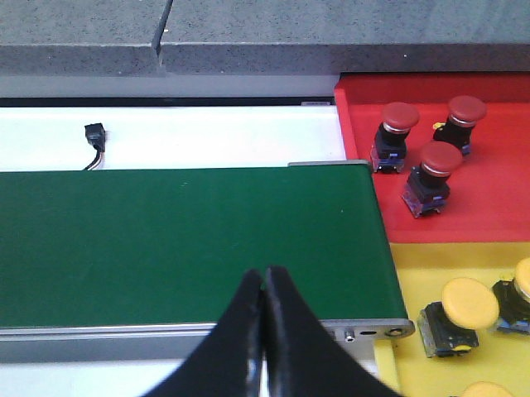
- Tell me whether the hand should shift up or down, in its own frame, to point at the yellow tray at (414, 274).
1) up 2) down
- 2) down
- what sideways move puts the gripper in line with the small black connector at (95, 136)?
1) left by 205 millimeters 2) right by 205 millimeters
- 1) left by 205 millimeters
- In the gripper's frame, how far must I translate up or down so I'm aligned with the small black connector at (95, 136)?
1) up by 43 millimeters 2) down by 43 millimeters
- 2) down by 43 millimeters
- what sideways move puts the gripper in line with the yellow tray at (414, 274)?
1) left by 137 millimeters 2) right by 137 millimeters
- 2) right by 137 millimeters
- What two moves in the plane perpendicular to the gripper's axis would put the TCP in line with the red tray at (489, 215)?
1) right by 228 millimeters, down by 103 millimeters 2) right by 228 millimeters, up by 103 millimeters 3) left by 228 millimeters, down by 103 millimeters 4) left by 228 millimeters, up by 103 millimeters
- 1) right by 228 millimeters, down by 103 millimeters
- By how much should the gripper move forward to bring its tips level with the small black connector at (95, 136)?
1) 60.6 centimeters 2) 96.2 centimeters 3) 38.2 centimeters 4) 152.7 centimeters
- 3) 38.2 centimeters
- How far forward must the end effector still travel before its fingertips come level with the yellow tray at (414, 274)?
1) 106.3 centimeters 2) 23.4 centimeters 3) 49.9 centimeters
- 2) 23.4 centimeters
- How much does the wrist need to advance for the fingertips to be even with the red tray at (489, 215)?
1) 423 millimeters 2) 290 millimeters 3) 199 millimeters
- 2) 290 millimeters
